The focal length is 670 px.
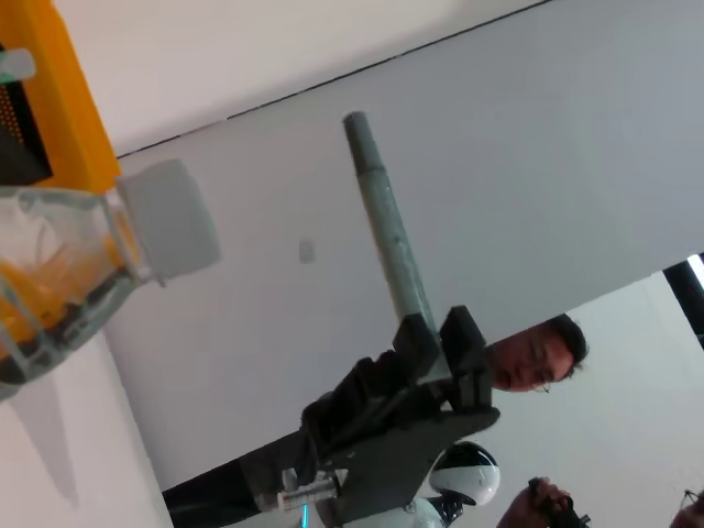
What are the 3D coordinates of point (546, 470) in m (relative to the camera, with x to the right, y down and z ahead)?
(0.806, 0.813, 2.698)

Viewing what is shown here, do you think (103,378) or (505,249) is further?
(505,249)

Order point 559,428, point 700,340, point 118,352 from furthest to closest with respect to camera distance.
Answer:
point 700,340, point 559,428, point 118,352

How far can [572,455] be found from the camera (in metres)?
2.72

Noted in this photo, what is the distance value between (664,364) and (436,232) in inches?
96.04

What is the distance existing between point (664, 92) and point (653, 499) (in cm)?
229.0

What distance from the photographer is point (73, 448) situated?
0.55 m

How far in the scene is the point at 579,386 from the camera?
2.80 metres

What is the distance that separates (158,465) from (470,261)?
0.47 metres

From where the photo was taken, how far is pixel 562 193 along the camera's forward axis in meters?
0.91

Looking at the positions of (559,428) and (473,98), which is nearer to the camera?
(473,98)

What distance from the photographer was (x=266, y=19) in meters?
0.70

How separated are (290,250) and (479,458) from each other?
1.53 metres

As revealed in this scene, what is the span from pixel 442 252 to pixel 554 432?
2.10 meters

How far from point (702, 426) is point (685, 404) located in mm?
114

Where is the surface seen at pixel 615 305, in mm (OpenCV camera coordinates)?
(1190, 168, 2963)

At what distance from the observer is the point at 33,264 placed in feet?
0.54

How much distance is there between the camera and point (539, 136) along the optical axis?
91.9 centimetres

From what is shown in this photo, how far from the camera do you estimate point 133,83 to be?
0.72m

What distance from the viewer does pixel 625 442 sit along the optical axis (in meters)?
2.77

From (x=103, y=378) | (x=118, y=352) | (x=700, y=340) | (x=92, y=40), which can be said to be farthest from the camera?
(x=700, y=340)

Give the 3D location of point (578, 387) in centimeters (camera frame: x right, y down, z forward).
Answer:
(96.9, 50.1, 279.7)
